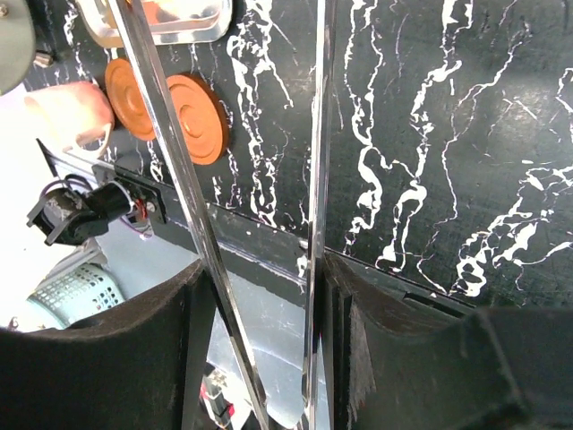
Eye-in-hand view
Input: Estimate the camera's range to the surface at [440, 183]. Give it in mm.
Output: I'd say 289 millimetres.
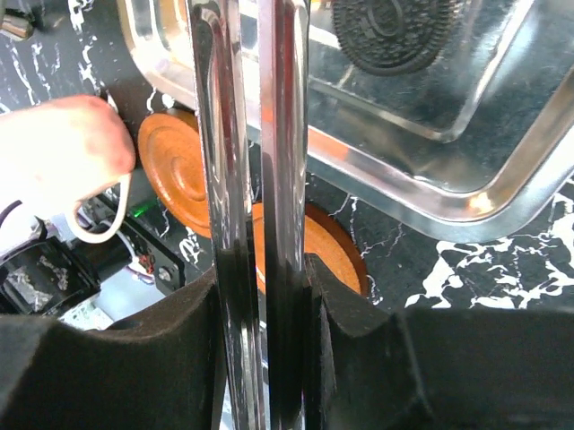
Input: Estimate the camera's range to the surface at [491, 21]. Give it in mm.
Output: I'd say 124 millimetres.
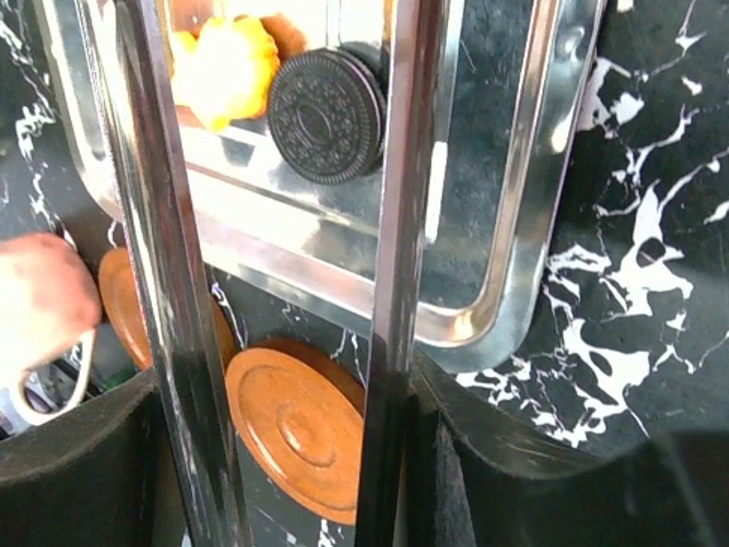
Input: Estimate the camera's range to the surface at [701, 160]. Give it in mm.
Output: I'd say 154 millimetres.
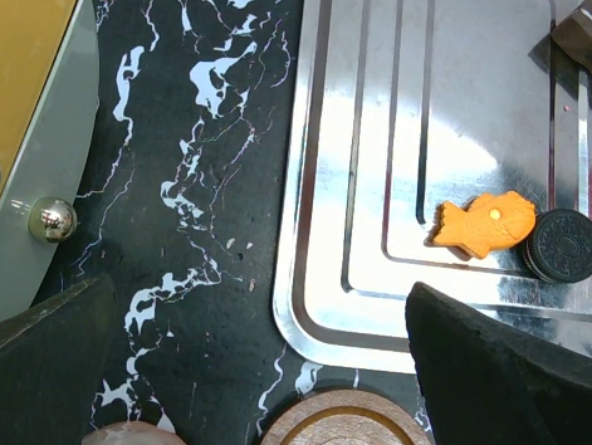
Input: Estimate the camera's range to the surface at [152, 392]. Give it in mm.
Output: I'd say 280 millimetres.
